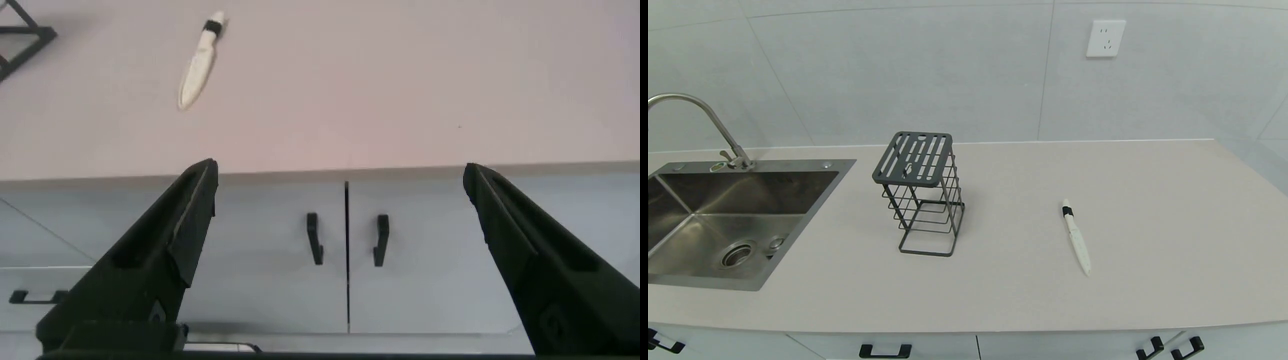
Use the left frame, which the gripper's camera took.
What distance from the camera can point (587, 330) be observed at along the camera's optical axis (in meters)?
0.067

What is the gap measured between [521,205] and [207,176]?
10.2cm

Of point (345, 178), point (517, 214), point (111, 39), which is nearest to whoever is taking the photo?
point (517, 214)

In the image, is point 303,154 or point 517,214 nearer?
point 517,214

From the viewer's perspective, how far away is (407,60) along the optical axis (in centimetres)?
39.4

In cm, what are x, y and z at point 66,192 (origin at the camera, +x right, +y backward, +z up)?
(-26.7, -34.0, -1.3)

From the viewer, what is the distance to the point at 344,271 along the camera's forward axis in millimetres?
477

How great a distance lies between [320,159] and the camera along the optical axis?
0.996 feet

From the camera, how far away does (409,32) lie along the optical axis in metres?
0.437

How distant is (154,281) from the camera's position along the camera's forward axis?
0.251 ft

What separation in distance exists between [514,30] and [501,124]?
189mm

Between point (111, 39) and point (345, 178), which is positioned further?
point (111, 39)

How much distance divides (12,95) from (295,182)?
1.262 ft

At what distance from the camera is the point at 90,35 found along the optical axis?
1.615 feet

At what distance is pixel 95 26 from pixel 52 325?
60.8 centimetres

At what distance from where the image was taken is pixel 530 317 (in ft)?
0.287

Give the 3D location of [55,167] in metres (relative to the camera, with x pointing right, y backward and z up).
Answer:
(-0.260, -0.318, 0.012)

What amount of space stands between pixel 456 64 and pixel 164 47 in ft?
1.270

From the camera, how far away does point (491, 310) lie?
558mm

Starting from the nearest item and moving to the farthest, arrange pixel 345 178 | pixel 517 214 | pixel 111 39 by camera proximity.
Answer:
pixel 517 214
pixel 345 178
pixel 111 39

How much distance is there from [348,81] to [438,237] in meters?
0.211

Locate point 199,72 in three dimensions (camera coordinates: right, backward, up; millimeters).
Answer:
(-149, -401, 132)
